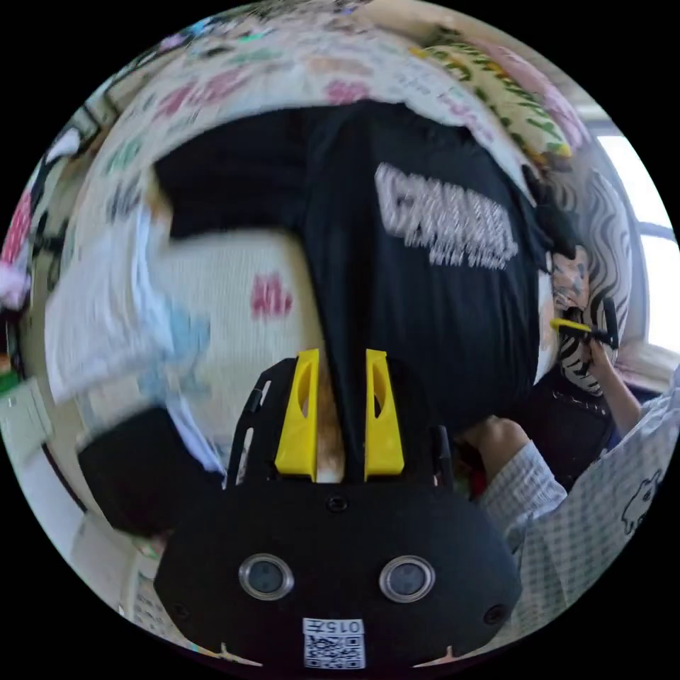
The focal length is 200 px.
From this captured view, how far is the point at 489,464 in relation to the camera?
499 millimetres

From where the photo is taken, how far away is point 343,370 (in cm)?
30.5

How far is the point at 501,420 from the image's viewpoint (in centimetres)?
54.9
